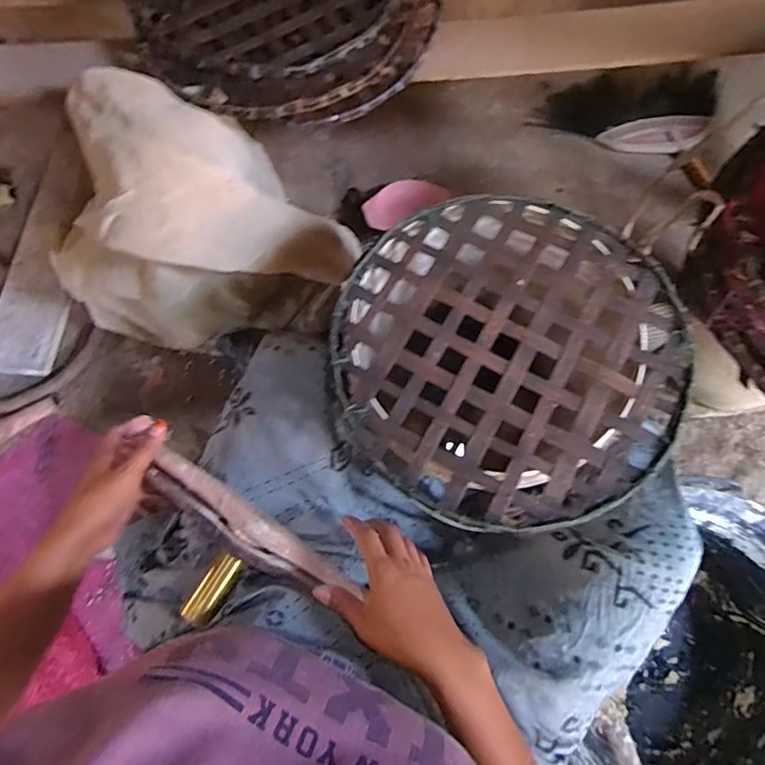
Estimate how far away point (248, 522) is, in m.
0.50
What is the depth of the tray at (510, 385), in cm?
50.8
